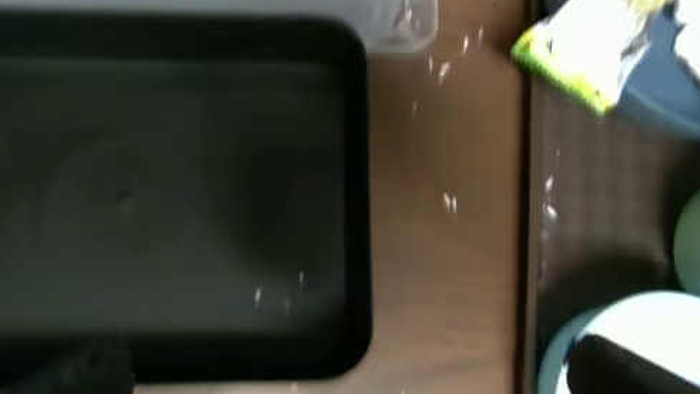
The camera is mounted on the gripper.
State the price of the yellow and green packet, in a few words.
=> Can't tell from the photo.
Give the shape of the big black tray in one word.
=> Rectangular
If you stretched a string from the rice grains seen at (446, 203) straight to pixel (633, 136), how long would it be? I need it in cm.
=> 13
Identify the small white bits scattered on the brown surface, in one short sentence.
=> They look like grains of rice.
